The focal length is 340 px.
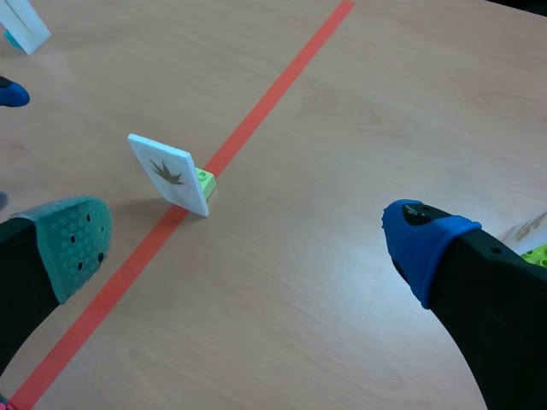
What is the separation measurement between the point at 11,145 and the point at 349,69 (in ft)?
1.40

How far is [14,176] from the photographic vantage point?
14.68 inches

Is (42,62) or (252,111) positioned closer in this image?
(252,111)

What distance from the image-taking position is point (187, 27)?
483 mm

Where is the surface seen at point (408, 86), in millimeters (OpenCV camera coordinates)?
(161, -145, 413)

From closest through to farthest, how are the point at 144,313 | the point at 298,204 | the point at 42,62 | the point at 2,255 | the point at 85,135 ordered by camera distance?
the point at 2,255 → the point at 144,313 → the point at 298,204 → the point at 85,135 → the point at 42,62

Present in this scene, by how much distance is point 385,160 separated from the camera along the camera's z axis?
14.40 inches

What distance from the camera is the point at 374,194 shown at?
348mm

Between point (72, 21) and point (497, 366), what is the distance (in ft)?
2.08

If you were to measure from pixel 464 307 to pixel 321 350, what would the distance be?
22.4 cm

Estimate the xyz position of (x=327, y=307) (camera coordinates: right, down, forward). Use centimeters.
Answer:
(4.4, 9.4, 29.9)

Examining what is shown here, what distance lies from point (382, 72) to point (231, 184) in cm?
24.5

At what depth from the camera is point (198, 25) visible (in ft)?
1.59

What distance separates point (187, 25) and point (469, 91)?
397mm

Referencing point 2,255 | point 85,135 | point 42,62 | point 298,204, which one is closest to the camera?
point 2,255

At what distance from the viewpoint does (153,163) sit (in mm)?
282

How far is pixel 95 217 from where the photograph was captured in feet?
0.33

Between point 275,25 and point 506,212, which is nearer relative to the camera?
point 506,212

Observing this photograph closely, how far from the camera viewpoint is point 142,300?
0.31m

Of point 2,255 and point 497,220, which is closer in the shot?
point 2,255

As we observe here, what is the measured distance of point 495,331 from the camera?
0.241 feet

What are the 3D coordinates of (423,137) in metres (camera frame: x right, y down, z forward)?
(0.164, -0.075, 0.377)

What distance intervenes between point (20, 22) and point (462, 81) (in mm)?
577
